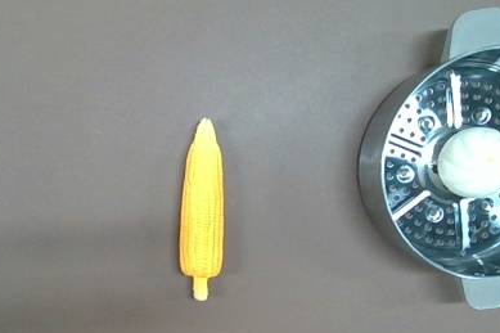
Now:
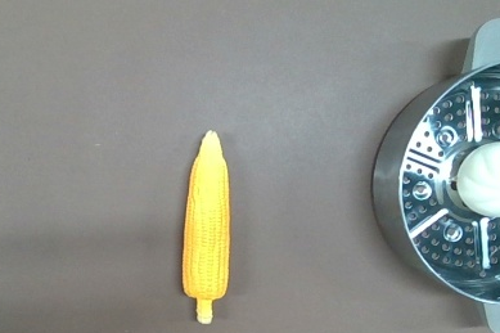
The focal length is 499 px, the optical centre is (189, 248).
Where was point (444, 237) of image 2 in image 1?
[426, 217]
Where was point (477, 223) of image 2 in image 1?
[457, 204]
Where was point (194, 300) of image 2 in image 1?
[191, 278]
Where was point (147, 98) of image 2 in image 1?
[145, 87]
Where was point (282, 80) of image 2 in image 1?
[272, 70]
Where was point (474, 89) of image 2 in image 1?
[454, 77]
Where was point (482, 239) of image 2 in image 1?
[462, 220]
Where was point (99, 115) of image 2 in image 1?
[100, 104]
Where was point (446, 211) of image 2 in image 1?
[428, 193]
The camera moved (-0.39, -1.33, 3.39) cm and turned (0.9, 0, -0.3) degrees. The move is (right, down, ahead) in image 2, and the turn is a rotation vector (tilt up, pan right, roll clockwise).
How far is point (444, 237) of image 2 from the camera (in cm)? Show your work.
In image 1: (426, 217)
Lens distortion: small
Corrected for the turn = (426, 217) rotated by (-0.9, 0, 0.3) degrees = (426, 226)
Parallax in x = 426 - 444 = -18 px
Pixels from centre = 426 - 189 = 237 px
Depth = (focal length · move right - pixels from centre · move ahead) / parallax = (499 · (-0.39) - 237 · 3.39) / (-18) = (-194.61 - 803.43) / (-18) = -998.04 / (-18) = 55.4 cm
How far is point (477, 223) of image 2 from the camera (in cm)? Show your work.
In image 1: (457, 204)
Lens distortion: small
Corrected for the turn = (457, 204) rotated by (-0.9, 0, 0.3) degrees = (457, 213)
Parallax in x = 457 - 477 = -20 px
Pixels from centre = 457 - 189 = 268 px
Depth = (focal length · move right - pixels from centre · move ahead) / parallax = (499 · (-0.39) - 268 · 3.39) / (-20) = (-194.61 - 908.52) / (-20) = -1103.13 / (-20) = 55.2 cm
